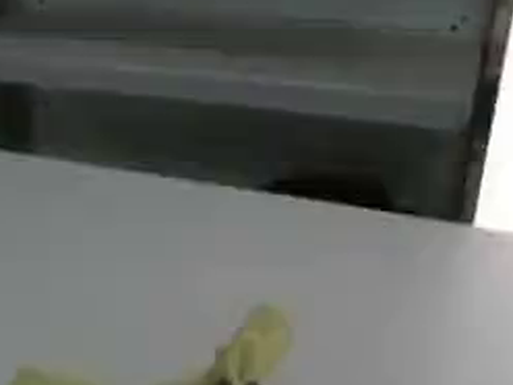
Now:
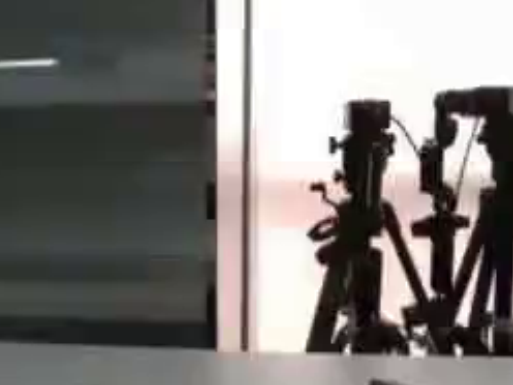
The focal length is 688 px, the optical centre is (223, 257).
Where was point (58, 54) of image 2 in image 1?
out of view
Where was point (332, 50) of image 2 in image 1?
out of view
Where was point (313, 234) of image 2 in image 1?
out of view
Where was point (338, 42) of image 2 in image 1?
out of view
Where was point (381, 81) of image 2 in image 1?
out of view
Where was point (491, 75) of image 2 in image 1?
out of view
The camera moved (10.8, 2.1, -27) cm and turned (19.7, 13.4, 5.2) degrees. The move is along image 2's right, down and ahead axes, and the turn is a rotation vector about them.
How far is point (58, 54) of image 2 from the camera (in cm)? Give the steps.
Same point in image 1: out of view, so can't triangulate
Depth by eye ≈ 149.2 cm
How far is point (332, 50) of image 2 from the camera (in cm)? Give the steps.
Same point in image 1: out of view, so can't triangulate
Depth by eye ≈ 158.0 cm
